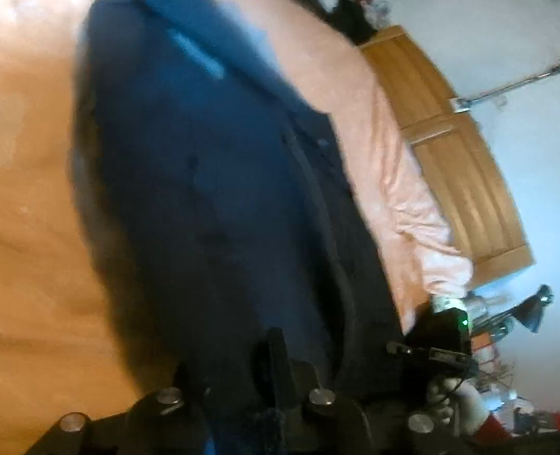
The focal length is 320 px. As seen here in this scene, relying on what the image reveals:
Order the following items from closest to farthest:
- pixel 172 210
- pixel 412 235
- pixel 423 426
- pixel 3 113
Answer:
pixel 423 426
pixel 3 113
pixel 172 210
pixel 412 235

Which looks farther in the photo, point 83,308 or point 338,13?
point 338,13

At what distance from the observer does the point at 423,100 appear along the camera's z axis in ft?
4.519

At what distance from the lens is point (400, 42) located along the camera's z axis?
4.816 feet

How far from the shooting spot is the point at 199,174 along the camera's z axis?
0.589 ft

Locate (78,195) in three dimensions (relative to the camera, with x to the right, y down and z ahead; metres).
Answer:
(-0.082, -0.015, 0.113)

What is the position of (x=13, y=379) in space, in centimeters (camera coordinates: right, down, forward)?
(-7.9, 4.4, 6.4)

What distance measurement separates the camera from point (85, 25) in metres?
0.151

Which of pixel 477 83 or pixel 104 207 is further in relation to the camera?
pixel 477 83

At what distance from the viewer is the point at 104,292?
10.9cm

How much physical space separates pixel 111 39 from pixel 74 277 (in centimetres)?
15.4

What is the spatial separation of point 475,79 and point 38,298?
1.830 metres

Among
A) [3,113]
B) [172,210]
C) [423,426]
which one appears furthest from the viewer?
[172,210]

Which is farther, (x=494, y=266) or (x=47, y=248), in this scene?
(x=494, y=266)

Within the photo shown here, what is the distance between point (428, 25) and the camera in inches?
55.72

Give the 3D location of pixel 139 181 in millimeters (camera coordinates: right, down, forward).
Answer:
(-65, -23, 140)

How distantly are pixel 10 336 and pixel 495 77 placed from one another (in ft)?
6.223

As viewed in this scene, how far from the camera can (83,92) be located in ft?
0.439

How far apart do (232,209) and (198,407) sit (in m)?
0.131

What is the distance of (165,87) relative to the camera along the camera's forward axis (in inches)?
7.42

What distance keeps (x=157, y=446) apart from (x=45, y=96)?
0.148m

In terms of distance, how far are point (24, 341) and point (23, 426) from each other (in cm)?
2.8

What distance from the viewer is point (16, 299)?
7.6 centimetres
